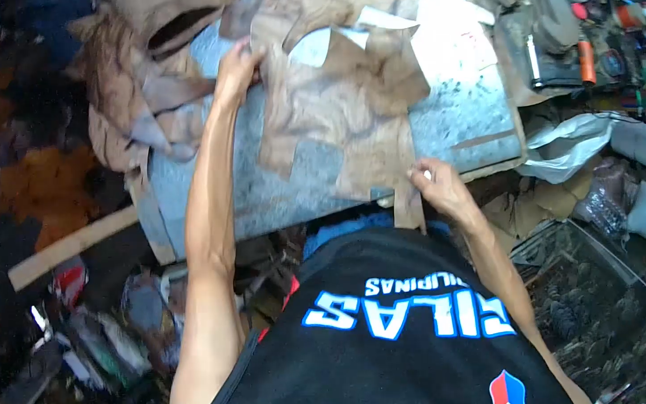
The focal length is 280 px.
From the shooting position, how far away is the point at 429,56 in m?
0.42

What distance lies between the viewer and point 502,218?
1.30 meters

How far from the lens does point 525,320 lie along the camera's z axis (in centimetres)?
29.3

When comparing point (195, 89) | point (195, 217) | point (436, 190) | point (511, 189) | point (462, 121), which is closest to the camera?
point (195, 217)

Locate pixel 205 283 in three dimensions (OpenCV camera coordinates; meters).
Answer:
(-0.139, 0.094, 0.290)

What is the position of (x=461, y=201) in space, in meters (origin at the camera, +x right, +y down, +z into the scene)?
(0.199, -0.002, 0.361)

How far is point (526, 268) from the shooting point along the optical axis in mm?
1348

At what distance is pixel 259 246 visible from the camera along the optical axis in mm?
1348

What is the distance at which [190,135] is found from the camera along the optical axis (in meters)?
0.50

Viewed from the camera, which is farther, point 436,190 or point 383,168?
point 383,168

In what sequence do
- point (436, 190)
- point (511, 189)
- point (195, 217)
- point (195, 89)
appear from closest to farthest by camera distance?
point (195, 217)
point (436, 190)
point (195, 89)
point (511, 189)

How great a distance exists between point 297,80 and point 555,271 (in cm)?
176.4

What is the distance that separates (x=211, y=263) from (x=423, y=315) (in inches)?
10.21

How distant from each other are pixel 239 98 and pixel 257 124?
9.8 centimetres

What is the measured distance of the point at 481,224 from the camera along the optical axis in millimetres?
344

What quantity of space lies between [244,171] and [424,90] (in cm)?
35.0

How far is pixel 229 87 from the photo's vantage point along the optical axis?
366mm

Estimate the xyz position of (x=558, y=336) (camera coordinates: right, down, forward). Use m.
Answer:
(1.129, 0.659, 0.832)

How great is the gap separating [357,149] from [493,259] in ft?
0.95

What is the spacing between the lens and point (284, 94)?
462mm

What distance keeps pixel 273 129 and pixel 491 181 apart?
49.60 inches

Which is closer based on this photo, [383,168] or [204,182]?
[204,182]

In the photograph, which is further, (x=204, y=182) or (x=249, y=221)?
(x=249, y=221)
